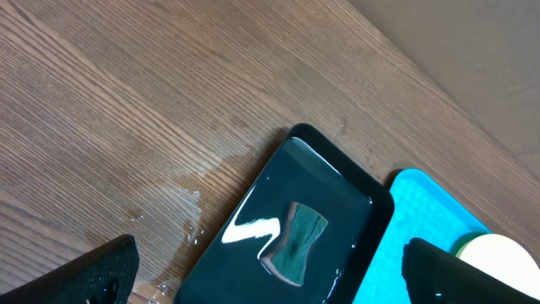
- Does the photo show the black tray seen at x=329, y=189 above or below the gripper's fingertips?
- Above.
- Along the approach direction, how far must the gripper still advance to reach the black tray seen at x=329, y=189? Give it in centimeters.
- Around 25.8 cm.
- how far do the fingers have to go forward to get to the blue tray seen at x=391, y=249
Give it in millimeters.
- Around 232 mm.
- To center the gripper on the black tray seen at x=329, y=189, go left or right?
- Right.
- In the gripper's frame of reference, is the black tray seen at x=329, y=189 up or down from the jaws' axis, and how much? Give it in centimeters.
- Down by 14.7 cm.
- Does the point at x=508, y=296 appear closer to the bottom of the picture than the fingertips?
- Yes.
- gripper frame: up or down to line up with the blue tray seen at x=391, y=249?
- Down.
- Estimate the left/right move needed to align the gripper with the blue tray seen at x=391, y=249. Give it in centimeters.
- Right by 18.1 cm.
